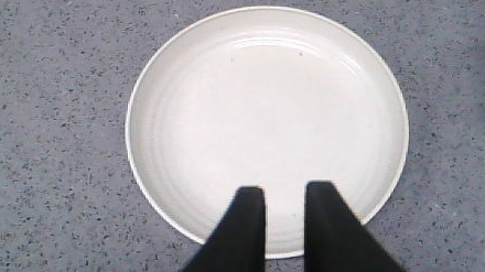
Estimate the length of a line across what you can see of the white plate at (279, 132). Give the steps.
Actual size ≈ 19.3 cm
Edges: (131, 99), (404, 160)
Apparent size = √((404 − 131)² + (160 − 99)²) = 280 px
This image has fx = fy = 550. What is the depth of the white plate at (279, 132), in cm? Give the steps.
Distance = focal length × actual size / apparent size = 550 × 19.3 / 280 = 37.9 cm
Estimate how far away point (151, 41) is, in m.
0.45
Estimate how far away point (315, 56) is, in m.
0.43
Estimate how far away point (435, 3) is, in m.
0.48
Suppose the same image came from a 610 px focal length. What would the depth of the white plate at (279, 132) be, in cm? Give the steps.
Distance = focal length × actual size / apparent size = 610 × 19.3 / 280 = 42.0 cm
